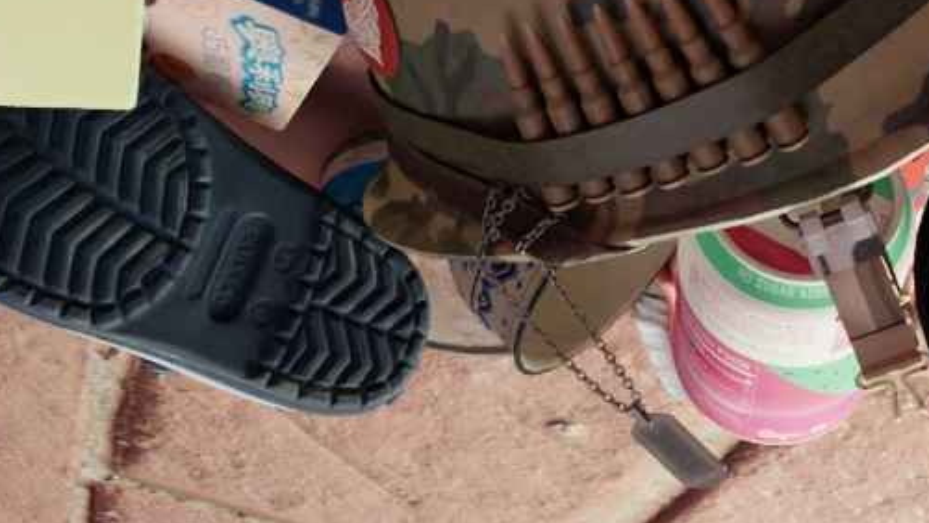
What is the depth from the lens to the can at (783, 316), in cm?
68.6
